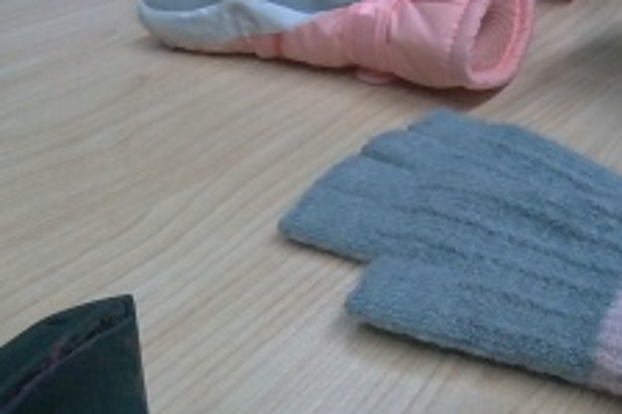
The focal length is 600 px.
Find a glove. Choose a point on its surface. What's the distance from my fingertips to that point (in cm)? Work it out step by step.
Where the fingertips would meet: pixel (437, 335), depth ≈ 11.2 cm
Glove: pixel (426, 26), depth ≈ 24.1 cm
Ahead = object depth - fingertip depth = 24.1 - 11.2 = 12.9 cm
Right of the fingertips ≈ 0.8 cm
Down from the fingertips ≈ -11.6 cm
Total distance = √(ahead² + right² + down²) = √(12.9² + 0.8² + (-11.6)²) = 17.4 cm
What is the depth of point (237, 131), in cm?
24.7
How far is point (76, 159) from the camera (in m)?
0.233
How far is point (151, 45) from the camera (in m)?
0.314
